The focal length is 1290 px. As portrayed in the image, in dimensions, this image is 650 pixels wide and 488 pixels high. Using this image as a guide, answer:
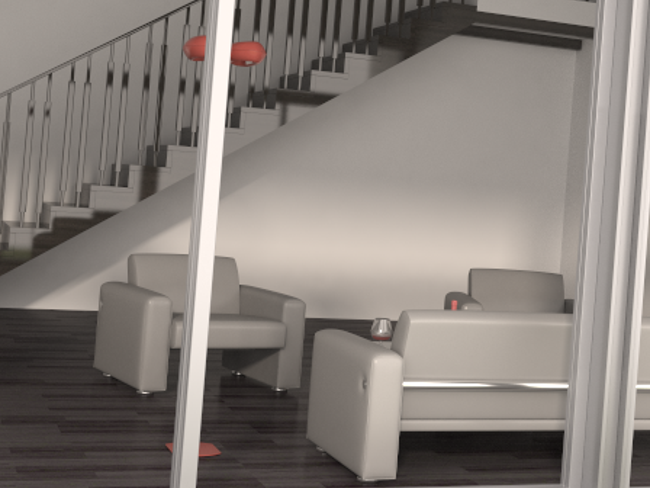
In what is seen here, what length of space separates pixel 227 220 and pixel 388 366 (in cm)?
632

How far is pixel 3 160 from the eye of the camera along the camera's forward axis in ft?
32.4

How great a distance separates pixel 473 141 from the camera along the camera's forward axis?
1202cm

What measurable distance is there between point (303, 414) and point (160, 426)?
33.1 inches

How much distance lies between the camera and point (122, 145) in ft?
33.2

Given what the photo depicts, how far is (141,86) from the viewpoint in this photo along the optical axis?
1112 cm

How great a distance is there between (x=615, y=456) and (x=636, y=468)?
3.07 feet

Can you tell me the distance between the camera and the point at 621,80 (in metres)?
4.92

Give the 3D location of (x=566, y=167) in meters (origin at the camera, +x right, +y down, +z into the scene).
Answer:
(2.34, -0.74, 12.32)

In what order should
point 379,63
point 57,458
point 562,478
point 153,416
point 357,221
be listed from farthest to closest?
point 357,221 → point 379,63 → point 153,416 → point 57,458 → point 562,478

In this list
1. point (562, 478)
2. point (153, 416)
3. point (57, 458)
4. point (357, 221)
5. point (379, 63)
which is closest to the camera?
point (562, 478)

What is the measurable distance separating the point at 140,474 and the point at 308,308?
21.1 feet

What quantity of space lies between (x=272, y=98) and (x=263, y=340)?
12.2 feet

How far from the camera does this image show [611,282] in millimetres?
4917

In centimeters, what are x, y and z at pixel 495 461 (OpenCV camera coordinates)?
(78, 99, 588)

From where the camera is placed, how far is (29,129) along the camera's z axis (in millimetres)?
9921

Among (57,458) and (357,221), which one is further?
(357,221)

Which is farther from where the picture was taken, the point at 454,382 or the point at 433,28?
the point at 433,28

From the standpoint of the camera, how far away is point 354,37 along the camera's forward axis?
34.8 ft

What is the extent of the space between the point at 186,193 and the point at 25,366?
365 centimetres

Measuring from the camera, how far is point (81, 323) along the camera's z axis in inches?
402

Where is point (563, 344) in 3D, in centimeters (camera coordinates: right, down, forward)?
(102, 44, 548)

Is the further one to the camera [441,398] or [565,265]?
[565,265]
